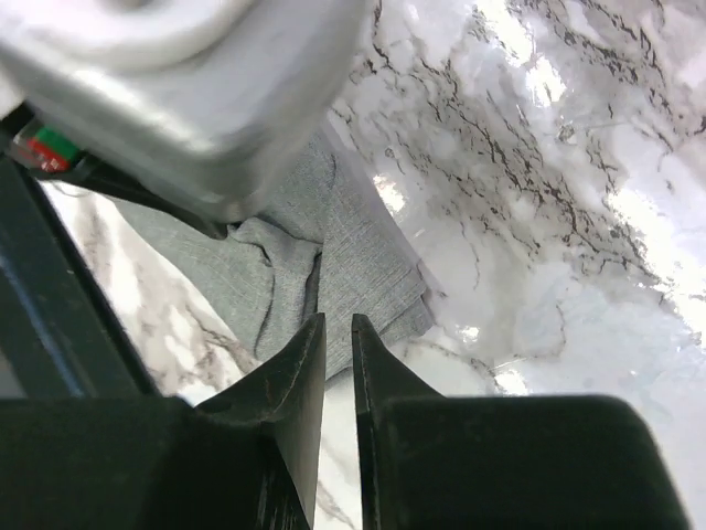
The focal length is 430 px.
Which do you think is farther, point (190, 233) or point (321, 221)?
point (190, 233)

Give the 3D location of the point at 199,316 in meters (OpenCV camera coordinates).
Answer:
(-0.093, 0.029, 0.256)

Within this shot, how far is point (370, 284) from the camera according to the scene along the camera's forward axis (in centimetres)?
18.3

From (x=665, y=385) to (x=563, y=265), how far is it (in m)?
0.059

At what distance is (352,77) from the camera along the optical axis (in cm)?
19.0

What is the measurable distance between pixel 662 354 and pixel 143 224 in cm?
24.5

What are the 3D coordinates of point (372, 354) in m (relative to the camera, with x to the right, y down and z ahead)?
(0.004, 0.021, 0.104)

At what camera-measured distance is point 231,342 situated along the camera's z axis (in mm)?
250

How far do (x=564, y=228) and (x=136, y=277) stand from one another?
244 mm

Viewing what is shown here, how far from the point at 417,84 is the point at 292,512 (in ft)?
0.531

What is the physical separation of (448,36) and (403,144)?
0.045 metres

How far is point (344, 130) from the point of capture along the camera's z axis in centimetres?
19.6

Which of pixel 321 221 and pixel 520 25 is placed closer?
pixel 520 25

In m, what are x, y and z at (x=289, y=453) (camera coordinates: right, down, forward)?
(-0.011, 0.031, 0.073)

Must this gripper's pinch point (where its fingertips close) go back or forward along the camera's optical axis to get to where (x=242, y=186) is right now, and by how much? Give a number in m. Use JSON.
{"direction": "back", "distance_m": 0.087}

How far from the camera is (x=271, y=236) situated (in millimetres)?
200

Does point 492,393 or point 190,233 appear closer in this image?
point 492,393

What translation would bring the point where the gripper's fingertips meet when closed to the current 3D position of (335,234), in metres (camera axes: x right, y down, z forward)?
(-0.003, -0.033, 0.036)

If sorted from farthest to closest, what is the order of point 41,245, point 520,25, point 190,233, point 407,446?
point 41,245
point 190,233
point 520,25
point 407,446

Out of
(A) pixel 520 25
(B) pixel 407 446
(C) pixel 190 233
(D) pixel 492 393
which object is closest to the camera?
(B) pixel 407 446

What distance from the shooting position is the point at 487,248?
18.1 centimetres

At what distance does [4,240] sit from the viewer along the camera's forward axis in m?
0.323

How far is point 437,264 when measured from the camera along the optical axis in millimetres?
191

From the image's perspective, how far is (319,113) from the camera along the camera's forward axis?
72 mm

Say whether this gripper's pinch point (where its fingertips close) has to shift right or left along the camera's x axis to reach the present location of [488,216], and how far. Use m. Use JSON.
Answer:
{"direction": "right", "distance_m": 0.061}

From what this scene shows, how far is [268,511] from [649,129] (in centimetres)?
16.7

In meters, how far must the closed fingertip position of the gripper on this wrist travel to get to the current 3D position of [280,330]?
0.061
